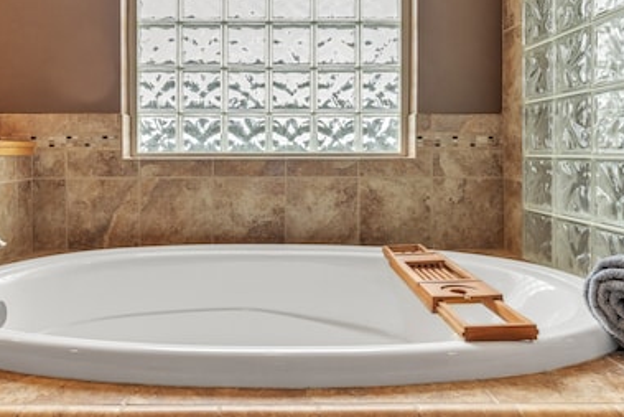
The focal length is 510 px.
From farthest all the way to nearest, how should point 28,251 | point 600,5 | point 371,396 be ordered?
point 28,251
point 600,5
point 371,396

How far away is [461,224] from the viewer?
6.68ft

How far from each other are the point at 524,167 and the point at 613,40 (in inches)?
23.5

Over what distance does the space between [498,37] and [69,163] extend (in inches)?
67.9

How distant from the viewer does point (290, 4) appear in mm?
2013

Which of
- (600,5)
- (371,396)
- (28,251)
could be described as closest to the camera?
(371,396)

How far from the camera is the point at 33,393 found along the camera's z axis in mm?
746

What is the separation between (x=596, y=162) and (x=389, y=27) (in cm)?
97

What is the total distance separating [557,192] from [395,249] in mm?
527

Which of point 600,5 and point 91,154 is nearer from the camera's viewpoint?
point 600,5

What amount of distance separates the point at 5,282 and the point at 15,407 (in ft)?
2.53

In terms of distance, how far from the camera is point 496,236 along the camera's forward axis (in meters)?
2.05

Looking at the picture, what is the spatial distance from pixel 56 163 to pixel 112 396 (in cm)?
141

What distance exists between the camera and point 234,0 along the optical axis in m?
2.00

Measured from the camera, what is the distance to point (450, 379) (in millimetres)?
829

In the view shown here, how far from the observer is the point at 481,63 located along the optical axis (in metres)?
2.01

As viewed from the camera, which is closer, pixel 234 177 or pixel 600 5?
pixel 600 5

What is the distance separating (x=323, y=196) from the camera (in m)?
1.98

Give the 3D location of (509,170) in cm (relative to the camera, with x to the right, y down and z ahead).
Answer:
(73, -15, 198)

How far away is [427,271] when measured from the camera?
1505 mm

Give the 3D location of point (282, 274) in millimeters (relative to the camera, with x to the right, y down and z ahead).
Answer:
(-103, 215, 1748)

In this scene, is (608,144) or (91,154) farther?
(91,154)

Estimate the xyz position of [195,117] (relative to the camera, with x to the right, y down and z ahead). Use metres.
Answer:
(-0.48, -0.37, 2.04)
